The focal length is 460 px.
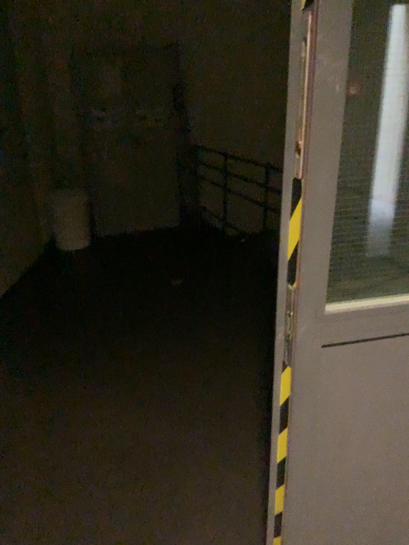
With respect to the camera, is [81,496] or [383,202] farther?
[81,496]

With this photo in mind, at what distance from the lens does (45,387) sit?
2.54 meters

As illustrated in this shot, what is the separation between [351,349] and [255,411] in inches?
55.1

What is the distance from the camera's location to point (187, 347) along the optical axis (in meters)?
2.91

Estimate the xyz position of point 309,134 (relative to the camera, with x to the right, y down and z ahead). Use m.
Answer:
(0.20, -0.25, 0.85)

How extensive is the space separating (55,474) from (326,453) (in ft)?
4.22

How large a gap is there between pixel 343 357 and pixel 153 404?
4.99 ft

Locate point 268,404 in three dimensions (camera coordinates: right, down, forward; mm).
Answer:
(160, 341, 1139)

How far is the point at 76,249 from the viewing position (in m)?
4.75

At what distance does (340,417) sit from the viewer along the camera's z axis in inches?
44.6

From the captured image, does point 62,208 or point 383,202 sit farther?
point 62,208

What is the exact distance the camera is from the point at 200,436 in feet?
7.07

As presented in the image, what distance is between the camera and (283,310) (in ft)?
3.37

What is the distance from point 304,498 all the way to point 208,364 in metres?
1.54

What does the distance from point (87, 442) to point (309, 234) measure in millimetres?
1660

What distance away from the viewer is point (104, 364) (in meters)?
2.76

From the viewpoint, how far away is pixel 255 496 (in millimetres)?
1832

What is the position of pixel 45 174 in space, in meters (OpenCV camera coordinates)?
(-1.70, -0.99, 4.93)

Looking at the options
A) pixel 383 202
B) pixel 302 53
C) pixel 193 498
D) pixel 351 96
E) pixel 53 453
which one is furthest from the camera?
pixel 53 453

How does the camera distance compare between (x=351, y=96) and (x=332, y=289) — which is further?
(x=332, y=289)

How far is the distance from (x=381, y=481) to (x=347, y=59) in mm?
1066

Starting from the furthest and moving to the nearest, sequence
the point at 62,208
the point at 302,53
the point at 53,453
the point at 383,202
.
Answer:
1. the point at 62,208
2. the point at 53,453
3. the point at 383,202
4. the point at 302,53

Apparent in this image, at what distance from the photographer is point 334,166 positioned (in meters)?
0.89
